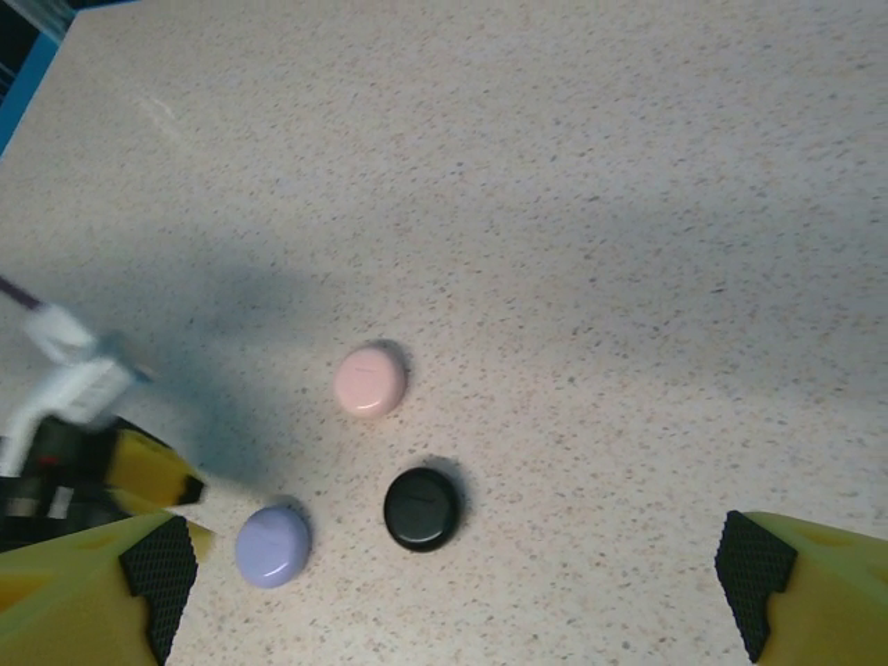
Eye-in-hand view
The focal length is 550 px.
how wide would u say the black case at x=423, y=508 is
Answer in inches. Leave out the unit.
1.8
So how far away from us is the black case at x=423, y=508 in this picture? Answer in inches. Leave out the unit.
12.4
I need the actual distance from the pale pink case at x=371, y=380 to the black case at x=423, y=508, not the on-screen one. Answer in inches. Leave out the unit.
3.5
What distance is the pale pink case at x=371, y=380 from the camera at? Answer in inches. Leave out the unit.
14.0
How far away does the lilac case at x=274, y=545 sit from the point where this was shot? Answer in inches. Leave out the unit.
13.3
Find the true width of the pale pink case at x=371, y=380. Answer in inches. Leave out the unit.
2.0
Not the length, the width: how wide is the lilac case at x=274, y=545? Answer in inches. Leave out the unit.
1.9
